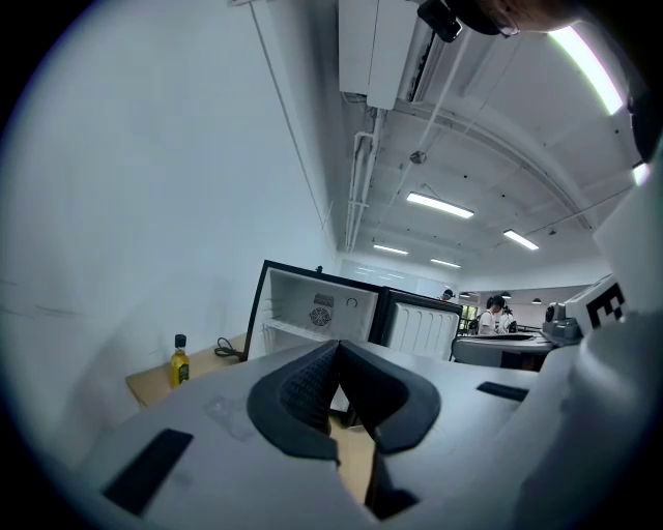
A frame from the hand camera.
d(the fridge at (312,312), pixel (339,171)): 8.2ft
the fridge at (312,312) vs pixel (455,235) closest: the fridge at (312,312)
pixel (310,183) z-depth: 4.6ft
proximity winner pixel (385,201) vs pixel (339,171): pixel (339,171)
